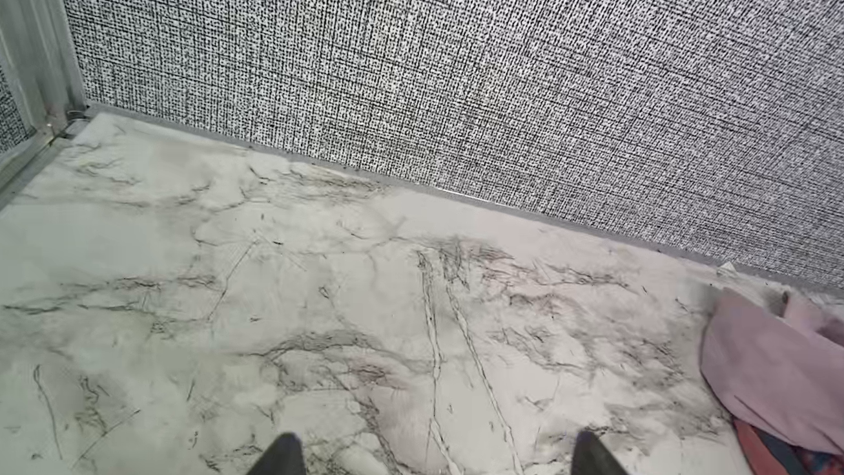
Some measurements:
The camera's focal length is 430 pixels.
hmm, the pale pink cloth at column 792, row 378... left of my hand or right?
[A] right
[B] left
[A]
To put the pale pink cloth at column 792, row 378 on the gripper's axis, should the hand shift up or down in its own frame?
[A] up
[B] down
[B]
